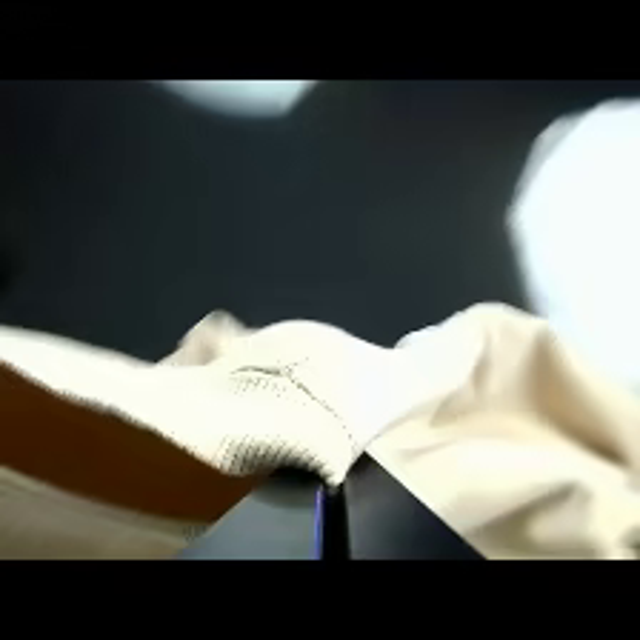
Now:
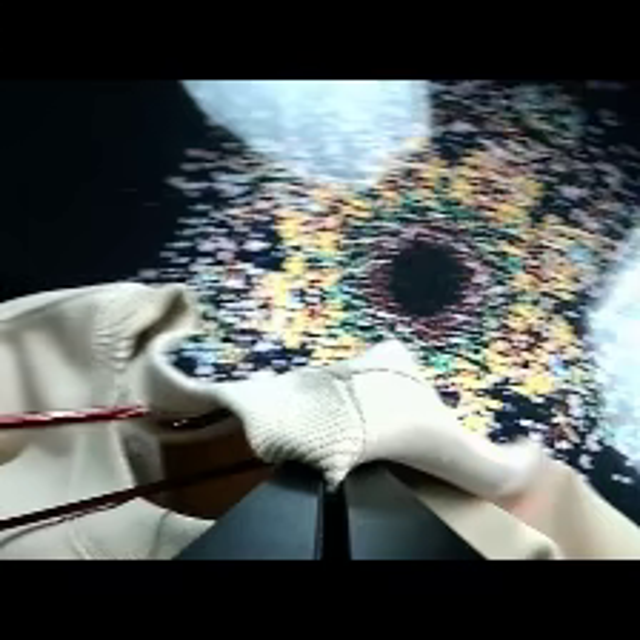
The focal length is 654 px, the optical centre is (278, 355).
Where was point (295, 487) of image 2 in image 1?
on the gripper
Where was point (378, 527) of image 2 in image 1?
on the gripper
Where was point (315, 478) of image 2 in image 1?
on the gripper
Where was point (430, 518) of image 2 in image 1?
on the gripper
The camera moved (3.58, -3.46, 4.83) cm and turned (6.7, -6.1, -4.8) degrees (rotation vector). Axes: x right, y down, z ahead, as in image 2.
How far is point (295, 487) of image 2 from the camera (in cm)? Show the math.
In image 1: it moves with the camera, so can't triangulate
Estimated depth ≈ 13.0 cm
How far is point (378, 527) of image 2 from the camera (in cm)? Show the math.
In image 1: it moves with the camera, so can't triangulate
Estimated depth ≈ 11.4 cm
